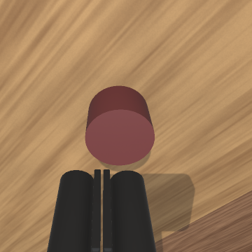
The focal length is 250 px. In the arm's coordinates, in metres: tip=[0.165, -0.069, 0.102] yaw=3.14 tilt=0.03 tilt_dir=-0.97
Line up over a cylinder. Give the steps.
Cylinder: pixel (119, 126)
Spot straight below the gripper: (103, 122)
Gap right in the image ≈ 0.008 m
Gap up in the image ≈ -0.003 m
Image right, in the arm's axes = (cos(yaw), sin(yaw)) = (cos(3.14), sin(3.14)) = (-1.000, 0.002)
Image up, in the arm's axes = (-sin(yaw), cos(yaw)) = (-0.002, -1.000)
Move = gap right * image right + gap up * image up = 0.008 * (-1.000, 0.002) + (-0.003) * (-0.002, -1.000) = (-0.008, 0.003) m
Target = tip + move = (0.165, -0.069) + (-0.008, 0.003) = (0.157, -0.066) m
Distance to move = sqrt((-0.008)^2 + 0.003^2) = 0.009 m
Already lined up (within 0.02 m)? 0.009 < 0.02, so yes
